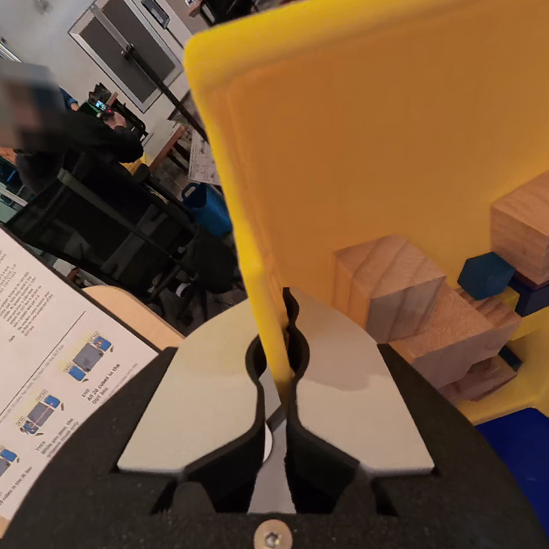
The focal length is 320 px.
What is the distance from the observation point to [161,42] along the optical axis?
4.436 feet

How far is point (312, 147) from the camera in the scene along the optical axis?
0.482 feet

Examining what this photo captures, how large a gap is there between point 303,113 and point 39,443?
1.427 feet

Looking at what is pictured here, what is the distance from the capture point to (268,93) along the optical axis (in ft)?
0.44

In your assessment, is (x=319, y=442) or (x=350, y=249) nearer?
(x=319, y=442)

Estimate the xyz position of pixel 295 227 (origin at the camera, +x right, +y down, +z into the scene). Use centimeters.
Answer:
(1.0, -2.1, 16.1)

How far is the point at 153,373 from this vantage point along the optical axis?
3.26 inches

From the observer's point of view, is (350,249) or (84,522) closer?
(84,522)

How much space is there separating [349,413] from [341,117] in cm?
12.1

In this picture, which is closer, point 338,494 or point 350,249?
point 338,494

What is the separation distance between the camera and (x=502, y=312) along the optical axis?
0.19 metres

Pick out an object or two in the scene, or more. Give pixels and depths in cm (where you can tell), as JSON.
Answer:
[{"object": "wooden table", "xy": [131, 316], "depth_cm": 34.6}, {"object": "yellow box", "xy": [414, 167], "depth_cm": 16.2}, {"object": "person", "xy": [61, 146]}]

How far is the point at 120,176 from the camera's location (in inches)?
54.93

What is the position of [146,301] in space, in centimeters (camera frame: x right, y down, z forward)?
(-65.1, 15.0, 164.5)

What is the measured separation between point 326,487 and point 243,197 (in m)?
0.07

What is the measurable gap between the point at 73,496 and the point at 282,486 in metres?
0.43

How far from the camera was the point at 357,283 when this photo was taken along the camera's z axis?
15.1cm

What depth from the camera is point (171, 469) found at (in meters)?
0.06
